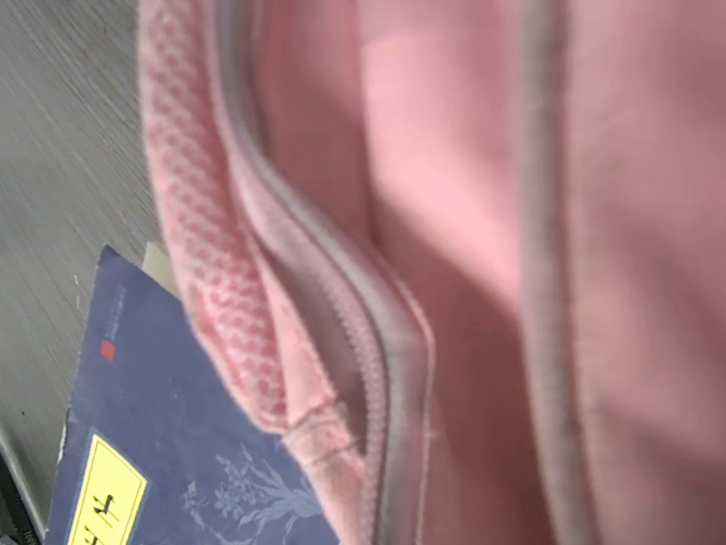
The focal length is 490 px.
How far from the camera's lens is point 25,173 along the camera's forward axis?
299 millimetres

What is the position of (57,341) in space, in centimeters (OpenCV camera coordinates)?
(-17.8, 3.9, 28.4)

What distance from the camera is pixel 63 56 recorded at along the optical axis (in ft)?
0.850

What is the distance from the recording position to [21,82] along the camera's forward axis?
0.973 ft

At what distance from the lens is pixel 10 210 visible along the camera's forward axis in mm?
320

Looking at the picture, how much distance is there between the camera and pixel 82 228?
0.256 meters

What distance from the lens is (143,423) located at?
0.595ft

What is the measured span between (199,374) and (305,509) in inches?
2.17

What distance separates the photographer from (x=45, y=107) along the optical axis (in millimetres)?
276

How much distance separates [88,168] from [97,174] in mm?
11

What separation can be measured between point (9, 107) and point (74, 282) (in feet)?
0.395

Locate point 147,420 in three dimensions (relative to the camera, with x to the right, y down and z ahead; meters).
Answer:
(-0.081, 0.053, 0.180)

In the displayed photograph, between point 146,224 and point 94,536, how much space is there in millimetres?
136

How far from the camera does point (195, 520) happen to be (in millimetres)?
175

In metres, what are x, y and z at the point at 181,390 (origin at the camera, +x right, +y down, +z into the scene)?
(-0.063, 0.040, 0.168)

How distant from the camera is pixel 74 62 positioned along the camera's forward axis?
252mm
